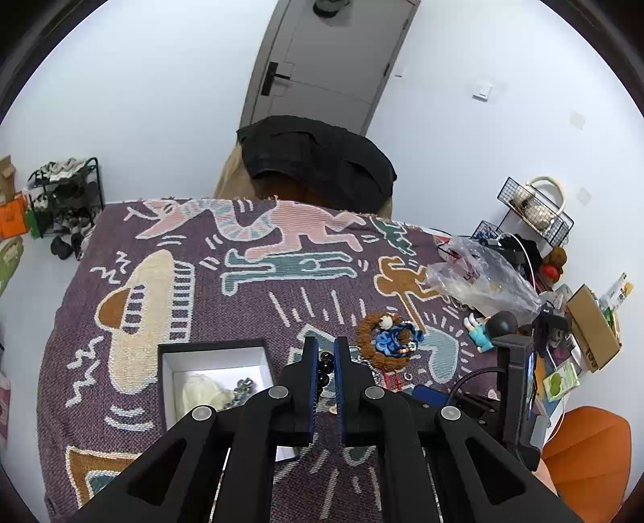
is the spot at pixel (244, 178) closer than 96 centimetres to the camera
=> yes
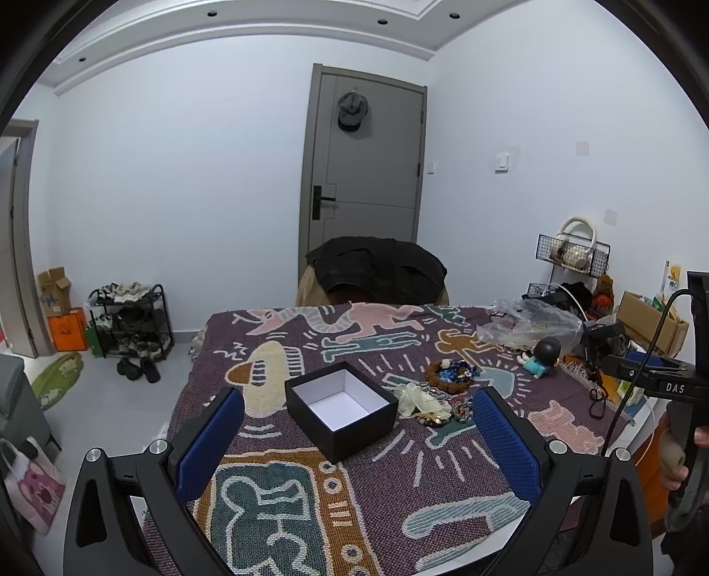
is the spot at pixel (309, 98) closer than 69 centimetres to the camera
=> no
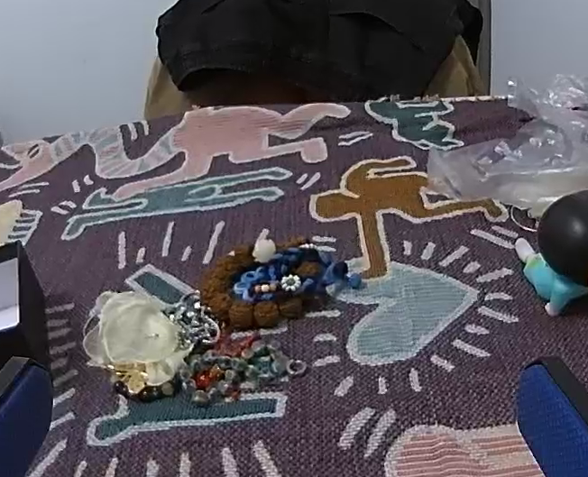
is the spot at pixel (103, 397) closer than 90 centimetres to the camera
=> yes
